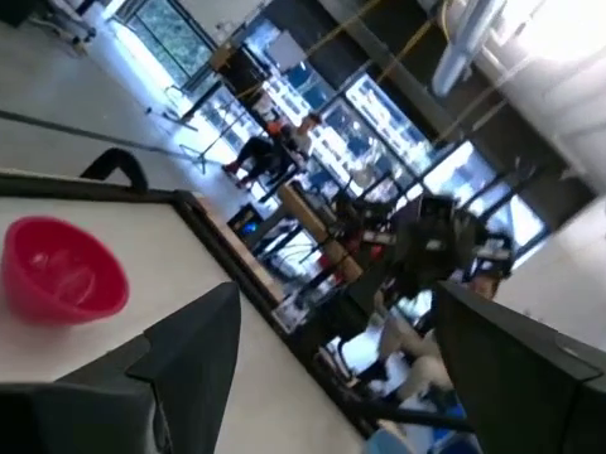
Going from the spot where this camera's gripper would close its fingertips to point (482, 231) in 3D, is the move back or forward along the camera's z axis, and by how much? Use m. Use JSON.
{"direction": "forward", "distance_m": 0.401}

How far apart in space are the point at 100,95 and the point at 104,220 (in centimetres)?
314.2

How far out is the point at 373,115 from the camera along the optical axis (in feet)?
13.81

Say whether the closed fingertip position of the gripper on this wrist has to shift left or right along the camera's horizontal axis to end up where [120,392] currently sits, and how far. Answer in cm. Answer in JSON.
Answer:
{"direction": "left", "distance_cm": 3.2}

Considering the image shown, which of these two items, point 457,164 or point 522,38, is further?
point 457,164

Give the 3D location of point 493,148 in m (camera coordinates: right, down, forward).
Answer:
(1.993, -0.829, 4.307)

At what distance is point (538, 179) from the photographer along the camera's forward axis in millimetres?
4286

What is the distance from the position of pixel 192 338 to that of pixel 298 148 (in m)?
3.99

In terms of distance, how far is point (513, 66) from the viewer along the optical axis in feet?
13.20

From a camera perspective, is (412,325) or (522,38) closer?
(412,325)

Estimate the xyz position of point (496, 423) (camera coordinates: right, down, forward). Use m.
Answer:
(0.037, 0.038, 0.077)

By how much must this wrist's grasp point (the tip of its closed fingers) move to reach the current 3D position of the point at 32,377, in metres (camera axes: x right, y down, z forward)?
(-0.218, 0.096, 0.199)

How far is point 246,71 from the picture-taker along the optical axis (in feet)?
13.01

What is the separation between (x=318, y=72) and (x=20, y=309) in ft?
14.29

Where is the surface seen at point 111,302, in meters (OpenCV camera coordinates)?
(-0.180, 0.071, 0.380)

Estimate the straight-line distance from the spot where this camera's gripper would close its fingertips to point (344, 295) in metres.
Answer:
0.60

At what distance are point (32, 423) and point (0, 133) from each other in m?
2.33

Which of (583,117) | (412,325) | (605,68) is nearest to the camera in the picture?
(412,325)

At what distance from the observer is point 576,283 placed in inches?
155.62

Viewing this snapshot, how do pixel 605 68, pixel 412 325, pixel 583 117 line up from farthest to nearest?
pixel 583 117, pixel 605 68, pixel 412 325

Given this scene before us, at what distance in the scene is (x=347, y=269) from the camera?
1968 mm

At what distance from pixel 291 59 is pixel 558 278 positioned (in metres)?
3.44

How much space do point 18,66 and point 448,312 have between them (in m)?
3.11

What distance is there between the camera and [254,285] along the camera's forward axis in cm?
76.2

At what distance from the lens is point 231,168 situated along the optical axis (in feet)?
13.54

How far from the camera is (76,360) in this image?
353 mm

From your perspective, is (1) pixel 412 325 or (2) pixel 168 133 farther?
(2) pixel 168 133
